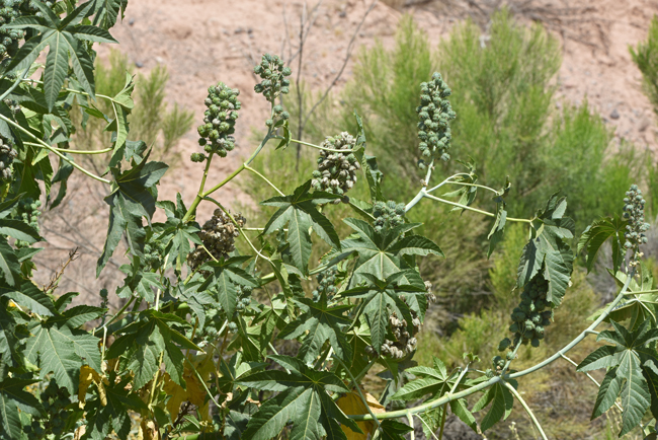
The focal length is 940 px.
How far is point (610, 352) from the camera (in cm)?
153.3
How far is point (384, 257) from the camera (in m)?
1.50
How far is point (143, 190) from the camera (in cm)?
143.7
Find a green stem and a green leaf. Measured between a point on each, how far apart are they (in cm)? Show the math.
Green stem: pixel (473, 209), depth ≈ 154.2 cm
Green leaf: pixel (131, 207), depth ≈ 142.3 cm
Gap in the image plane ≈ 53.8 cm
Depth gap = 154.2 - 142.3 = 11.9 cm
Total distance = sqrt(gap in the image plane^2 + depth gap^2) = sqrt(53.8^2 + 11.9^2) = 55.1 cm
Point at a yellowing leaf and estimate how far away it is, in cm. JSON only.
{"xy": [191, 386], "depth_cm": 171.9}
